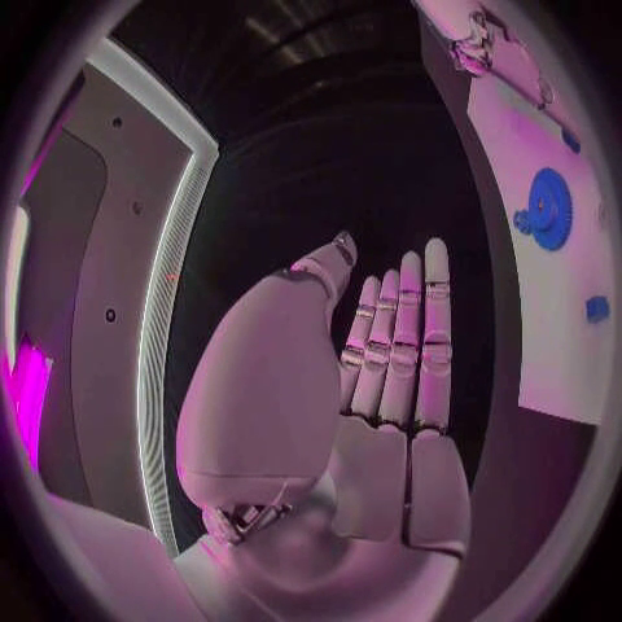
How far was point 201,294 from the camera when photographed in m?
0.823

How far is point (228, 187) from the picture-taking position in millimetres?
903

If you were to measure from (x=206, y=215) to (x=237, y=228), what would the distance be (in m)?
0.439

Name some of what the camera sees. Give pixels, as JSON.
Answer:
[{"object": "gear", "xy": [550, 209]}]

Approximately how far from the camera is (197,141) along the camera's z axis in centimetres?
99.3

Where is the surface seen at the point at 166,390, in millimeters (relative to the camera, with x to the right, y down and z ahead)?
(-1035, 447, 940)

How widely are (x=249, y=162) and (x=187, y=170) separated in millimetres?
628

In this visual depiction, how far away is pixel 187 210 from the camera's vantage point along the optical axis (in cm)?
102.2

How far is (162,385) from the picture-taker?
3.086 ft

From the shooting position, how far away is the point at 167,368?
951 millimetres

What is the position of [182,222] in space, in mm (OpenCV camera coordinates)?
(-949, -515, 1005)

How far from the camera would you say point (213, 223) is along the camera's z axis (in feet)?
2.957

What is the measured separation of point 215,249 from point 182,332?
1.507 ft

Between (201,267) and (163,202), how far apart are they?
0.595 meters

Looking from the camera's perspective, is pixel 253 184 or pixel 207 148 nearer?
pixel 253 184

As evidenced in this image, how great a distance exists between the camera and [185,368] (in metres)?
0.818
